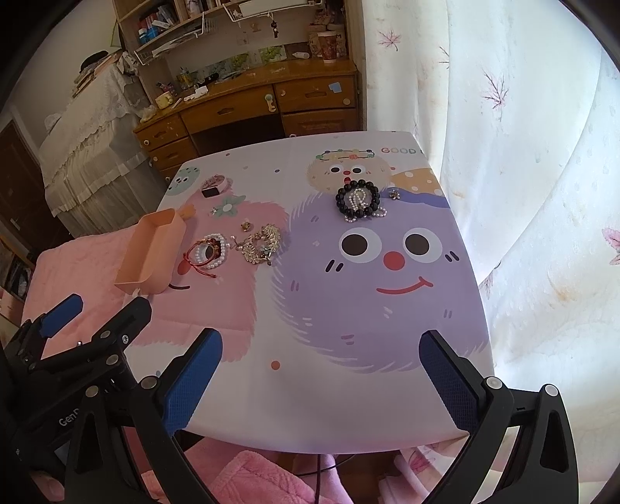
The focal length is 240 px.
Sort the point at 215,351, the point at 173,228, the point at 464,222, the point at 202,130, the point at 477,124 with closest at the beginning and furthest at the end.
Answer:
1. the point at 215,351
2. the point at 477,124
3. the point at 464,222
4. the point at 173,228
5. the point at 202,130

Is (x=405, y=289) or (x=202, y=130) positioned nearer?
(x=405, y=289)

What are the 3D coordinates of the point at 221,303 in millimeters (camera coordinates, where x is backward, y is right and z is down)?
(-352, -159, 64)

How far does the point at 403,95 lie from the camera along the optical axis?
0.512 meters

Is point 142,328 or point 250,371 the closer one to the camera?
point 142,328

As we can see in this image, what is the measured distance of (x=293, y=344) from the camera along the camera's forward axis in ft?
1.017

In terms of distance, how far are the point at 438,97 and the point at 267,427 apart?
625 mm

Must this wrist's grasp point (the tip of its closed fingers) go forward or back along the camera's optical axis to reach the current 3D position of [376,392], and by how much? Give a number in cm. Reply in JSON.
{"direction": "forward", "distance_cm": 13.6}

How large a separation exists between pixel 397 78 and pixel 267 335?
0.695 meters

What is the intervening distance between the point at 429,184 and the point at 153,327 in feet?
1.986

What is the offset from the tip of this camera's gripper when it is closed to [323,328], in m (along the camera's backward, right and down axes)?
(-0.188, 0.003, 0.053)

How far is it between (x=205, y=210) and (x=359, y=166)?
1.153 ft

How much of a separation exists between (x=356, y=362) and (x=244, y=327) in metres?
0.168

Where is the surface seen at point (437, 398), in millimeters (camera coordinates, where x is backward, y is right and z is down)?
(-248, 154, 177)

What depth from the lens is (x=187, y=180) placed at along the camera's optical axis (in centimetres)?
55.3

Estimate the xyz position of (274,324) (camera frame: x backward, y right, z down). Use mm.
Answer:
(-328, -65, 86)

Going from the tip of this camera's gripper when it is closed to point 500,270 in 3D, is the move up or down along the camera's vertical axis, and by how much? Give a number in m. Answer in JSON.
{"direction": "up", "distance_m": 0.028}

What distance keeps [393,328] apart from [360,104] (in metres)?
1.014

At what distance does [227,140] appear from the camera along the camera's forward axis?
1.146 metres

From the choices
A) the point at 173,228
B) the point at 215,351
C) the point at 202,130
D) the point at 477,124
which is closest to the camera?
the point at 215,351

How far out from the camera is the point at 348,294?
33.8 cm

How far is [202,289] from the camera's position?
36.9 cm

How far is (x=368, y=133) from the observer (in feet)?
1.823

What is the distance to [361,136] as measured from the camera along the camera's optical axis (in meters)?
0.548

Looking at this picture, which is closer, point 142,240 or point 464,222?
point 464,222

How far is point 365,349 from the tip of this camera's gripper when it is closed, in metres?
0.192

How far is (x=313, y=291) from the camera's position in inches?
13.63
